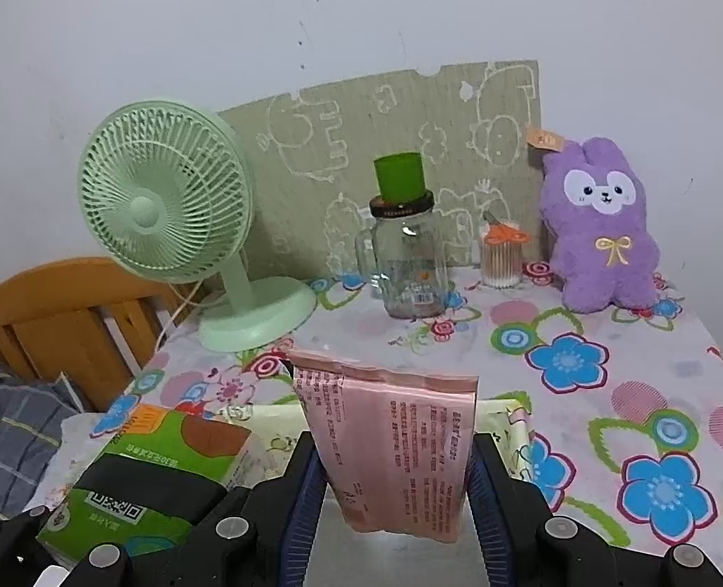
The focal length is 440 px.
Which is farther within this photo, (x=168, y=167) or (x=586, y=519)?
(x=168, y=167)

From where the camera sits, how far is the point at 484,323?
47.7 centimetres

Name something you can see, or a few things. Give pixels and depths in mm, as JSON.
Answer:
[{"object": "flowered tablecloth", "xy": [645, 416], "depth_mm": 299}, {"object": "purple plush bunny", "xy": [603, 226], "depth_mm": 430}, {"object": "pink tissue pack", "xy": [398, 445], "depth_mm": 97}]

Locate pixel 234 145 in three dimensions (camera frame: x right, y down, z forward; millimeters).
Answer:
(-126, -147, 401)

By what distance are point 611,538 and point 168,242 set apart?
47.7 centimetres

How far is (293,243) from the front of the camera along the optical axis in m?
0.67

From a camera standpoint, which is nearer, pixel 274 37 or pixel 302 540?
pixel 302 540

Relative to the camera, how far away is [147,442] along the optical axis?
0.13 m

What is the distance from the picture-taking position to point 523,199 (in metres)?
0.56

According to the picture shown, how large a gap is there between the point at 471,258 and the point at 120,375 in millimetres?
788

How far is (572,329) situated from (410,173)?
242mm

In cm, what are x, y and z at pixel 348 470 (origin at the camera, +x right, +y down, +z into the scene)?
(-0.4, 4.6, 10.6)

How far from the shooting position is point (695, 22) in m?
0.37

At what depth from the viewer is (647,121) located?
0.46 metres

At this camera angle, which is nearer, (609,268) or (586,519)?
(586,519)

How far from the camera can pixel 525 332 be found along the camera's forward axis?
44.4cm

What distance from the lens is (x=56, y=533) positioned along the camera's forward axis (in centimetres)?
9.5

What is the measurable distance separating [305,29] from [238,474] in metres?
0.56
